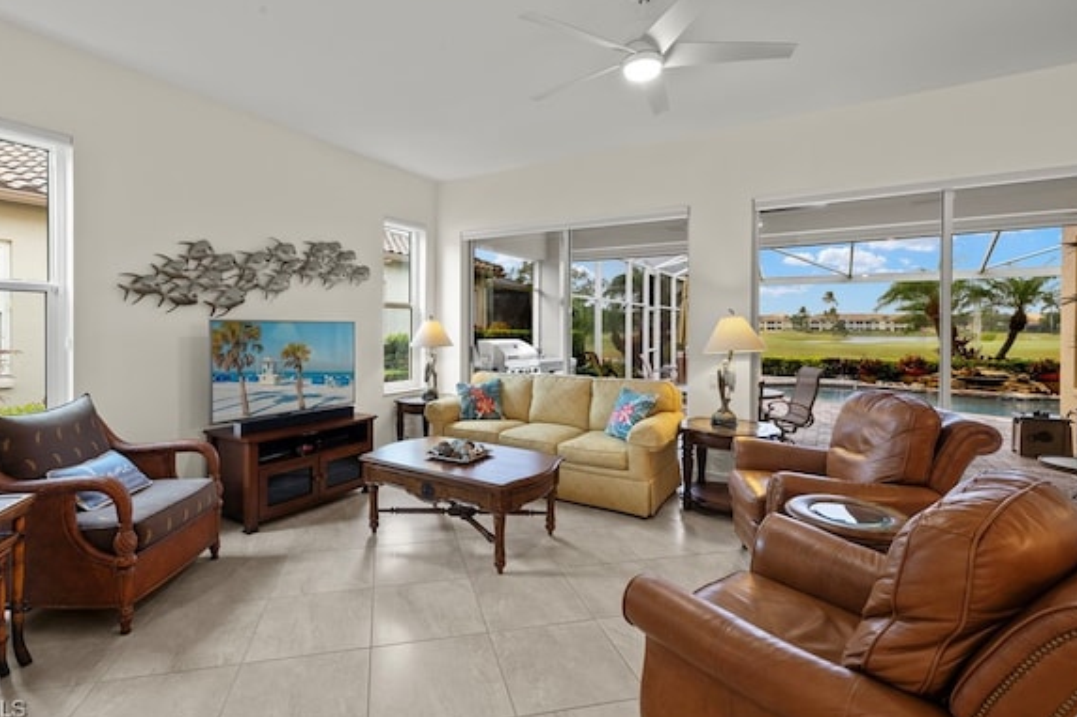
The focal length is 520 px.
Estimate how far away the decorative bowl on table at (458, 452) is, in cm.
324.8
